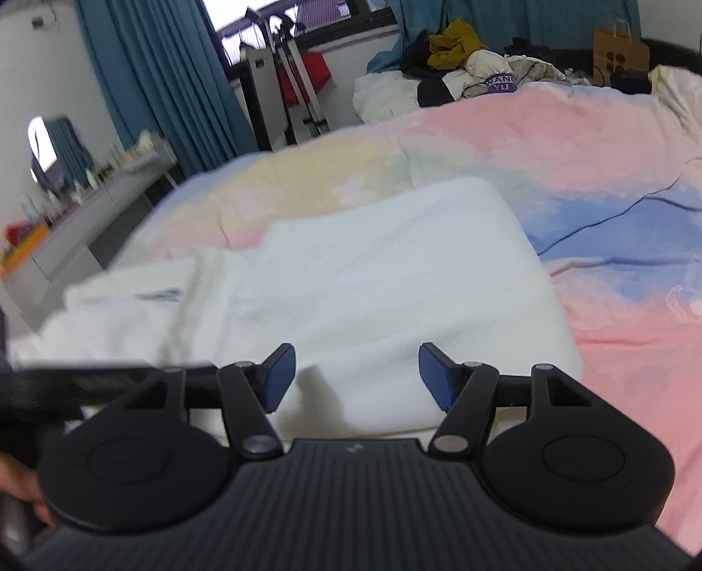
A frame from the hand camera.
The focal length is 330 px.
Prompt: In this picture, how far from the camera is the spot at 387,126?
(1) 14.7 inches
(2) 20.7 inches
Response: (2)

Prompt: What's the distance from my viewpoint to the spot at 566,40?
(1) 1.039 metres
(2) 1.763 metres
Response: (1)

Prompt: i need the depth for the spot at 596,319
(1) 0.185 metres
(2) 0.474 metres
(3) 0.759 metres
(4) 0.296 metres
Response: (1)

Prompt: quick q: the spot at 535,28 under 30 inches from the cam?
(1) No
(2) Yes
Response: (1)

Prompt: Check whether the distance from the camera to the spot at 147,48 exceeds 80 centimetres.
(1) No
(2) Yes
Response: (2)

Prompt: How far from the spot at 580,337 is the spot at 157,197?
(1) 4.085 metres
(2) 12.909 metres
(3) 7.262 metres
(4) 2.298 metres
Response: (4)

